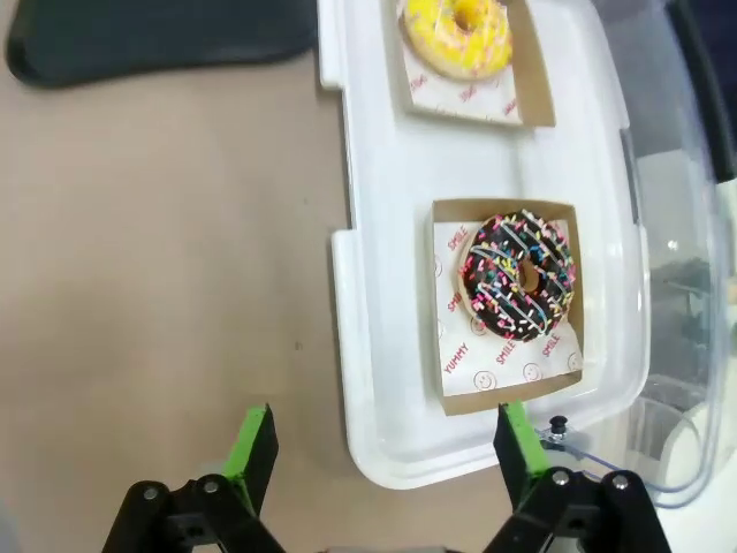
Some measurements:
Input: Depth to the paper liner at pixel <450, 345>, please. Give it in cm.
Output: 24.4 centimeters.
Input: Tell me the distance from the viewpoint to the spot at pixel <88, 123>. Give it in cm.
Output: 22.2 centimeters.
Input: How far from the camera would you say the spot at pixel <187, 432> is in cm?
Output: 23.5 centimeters.
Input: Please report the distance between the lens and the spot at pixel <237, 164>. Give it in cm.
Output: 24.0 centimeters.
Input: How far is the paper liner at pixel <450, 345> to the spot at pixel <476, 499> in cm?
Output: 12.3 centimeters.
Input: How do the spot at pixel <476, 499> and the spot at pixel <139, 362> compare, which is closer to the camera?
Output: The spot at pixel <139, 362>.
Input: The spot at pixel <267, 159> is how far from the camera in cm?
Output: 24.3 centimeters.
